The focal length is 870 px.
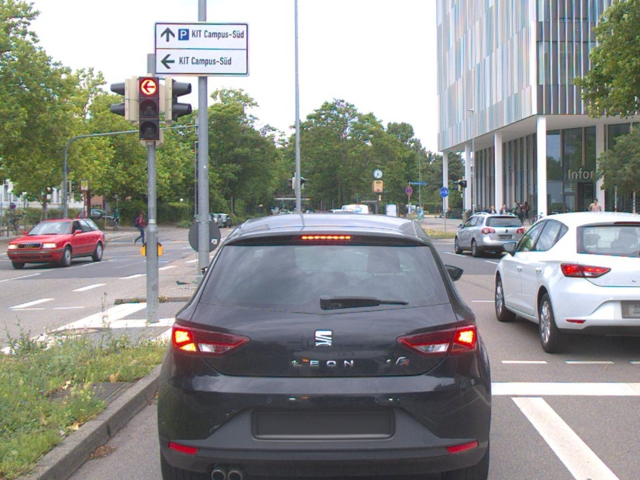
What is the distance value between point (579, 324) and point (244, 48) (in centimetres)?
965

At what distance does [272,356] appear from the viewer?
13.4 feet

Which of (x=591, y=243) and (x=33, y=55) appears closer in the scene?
(x=591, y=243)

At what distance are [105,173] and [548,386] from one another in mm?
65424

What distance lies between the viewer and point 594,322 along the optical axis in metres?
8.09

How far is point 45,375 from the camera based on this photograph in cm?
657

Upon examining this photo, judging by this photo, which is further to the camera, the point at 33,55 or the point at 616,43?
the point at 33,55

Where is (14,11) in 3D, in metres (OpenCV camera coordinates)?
(-15.81, -11.34, 45.68)

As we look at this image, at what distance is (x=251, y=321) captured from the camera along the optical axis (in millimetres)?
4101

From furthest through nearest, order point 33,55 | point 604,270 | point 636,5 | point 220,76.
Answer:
point 33,55, point 636,5, point 220,76, point 604,270

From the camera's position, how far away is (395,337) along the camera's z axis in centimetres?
409

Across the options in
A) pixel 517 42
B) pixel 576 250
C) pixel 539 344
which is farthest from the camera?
pixel 517 42

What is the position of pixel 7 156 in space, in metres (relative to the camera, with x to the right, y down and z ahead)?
(-17.30, -4.43, 49.19)

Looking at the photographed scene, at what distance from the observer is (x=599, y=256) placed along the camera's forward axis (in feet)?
26.9

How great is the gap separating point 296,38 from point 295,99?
278cm

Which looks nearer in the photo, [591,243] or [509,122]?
[591,243]

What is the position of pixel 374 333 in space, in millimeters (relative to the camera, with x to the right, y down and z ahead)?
(261, 423, 4142)

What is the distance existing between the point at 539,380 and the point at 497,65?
7150 cm

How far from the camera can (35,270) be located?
26.5m

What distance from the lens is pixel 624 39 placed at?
20818 millimetres

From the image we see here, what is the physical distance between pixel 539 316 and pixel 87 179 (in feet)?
170

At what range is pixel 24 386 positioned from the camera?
21.5 feet

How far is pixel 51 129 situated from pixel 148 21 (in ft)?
113
